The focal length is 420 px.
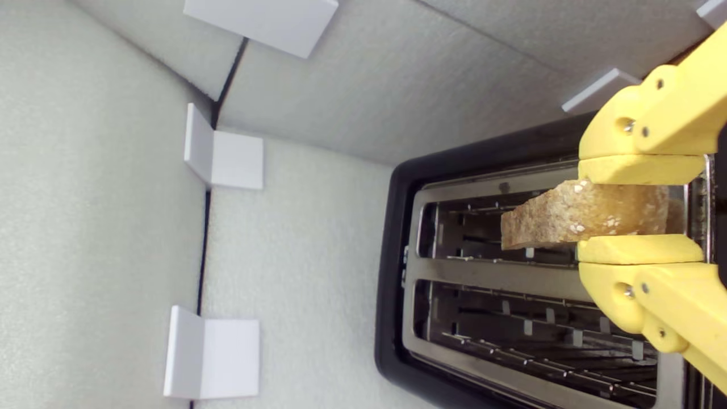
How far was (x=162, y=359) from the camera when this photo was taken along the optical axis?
35.4 cm

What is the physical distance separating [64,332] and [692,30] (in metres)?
0.616

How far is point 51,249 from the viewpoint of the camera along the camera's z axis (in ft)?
0.931

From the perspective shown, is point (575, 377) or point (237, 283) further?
point (237, 283)

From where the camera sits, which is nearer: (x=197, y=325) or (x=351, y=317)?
(x=197, y=325)

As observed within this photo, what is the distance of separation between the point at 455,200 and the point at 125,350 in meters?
0.297

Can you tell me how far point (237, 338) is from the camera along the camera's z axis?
0.431 meters

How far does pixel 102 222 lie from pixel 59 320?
0.277 feet

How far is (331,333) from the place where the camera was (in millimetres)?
489

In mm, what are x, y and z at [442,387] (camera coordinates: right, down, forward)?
(76, 146, 352)

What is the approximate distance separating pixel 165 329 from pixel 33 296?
0.399 feet

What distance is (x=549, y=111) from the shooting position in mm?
537

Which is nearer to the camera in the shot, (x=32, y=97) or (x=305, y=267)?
(x=32, y=97)

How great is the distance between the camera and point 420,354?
0.396 m

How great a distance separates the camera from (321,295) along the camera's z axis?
0.505 metres

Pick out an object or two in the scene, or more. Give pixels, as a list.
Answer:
- bread (567, 218)

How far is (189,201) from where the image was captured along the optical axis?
0.451 m

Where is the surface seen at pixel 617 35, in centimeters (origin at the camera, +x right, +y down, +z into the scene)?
(27.1, -18.0, 42.9)
